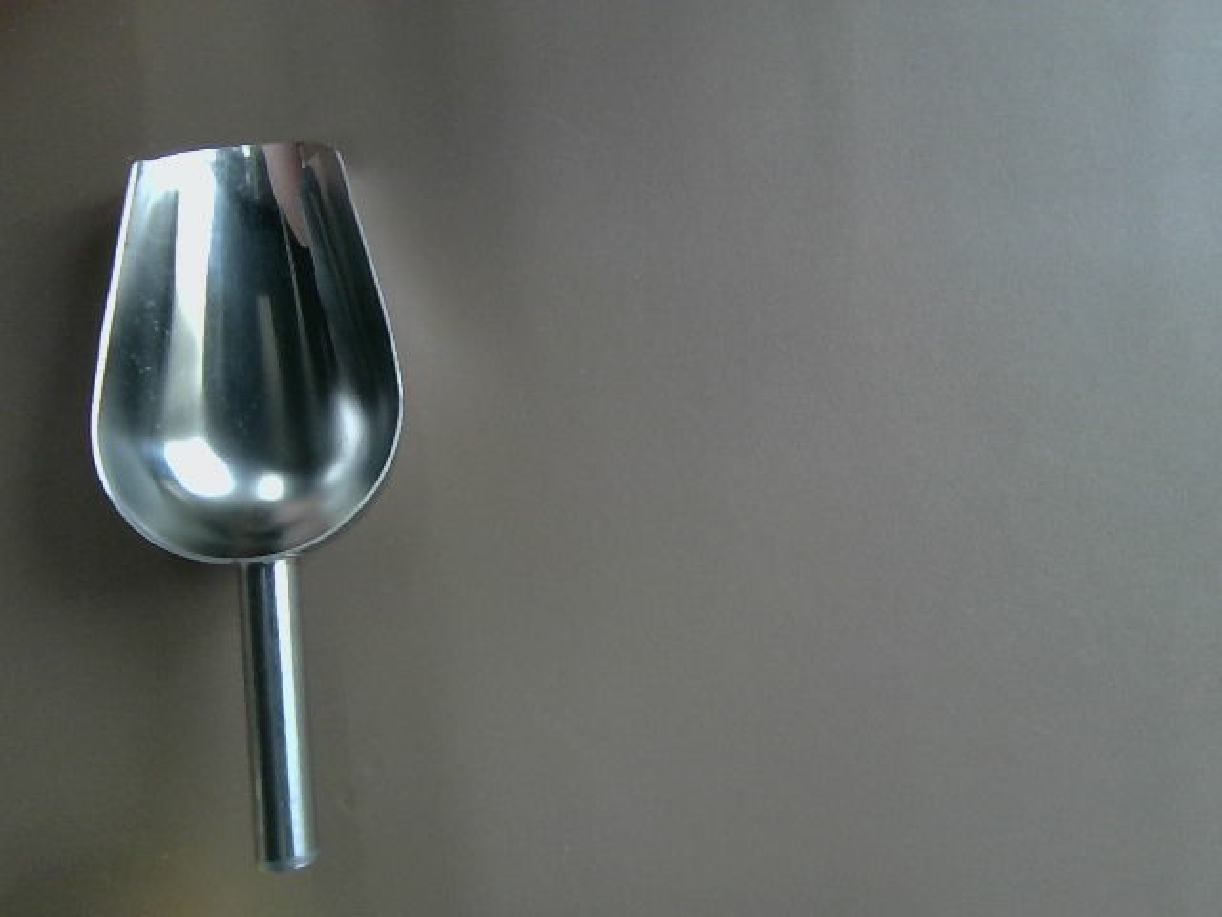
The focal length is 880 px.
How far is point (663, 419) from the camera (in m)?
0.327
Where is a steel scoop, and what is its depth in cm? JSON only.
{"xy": [249, 396], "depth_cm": 30.0}
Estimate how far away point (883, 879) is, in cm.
33.8
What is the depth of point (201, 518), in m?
0.283
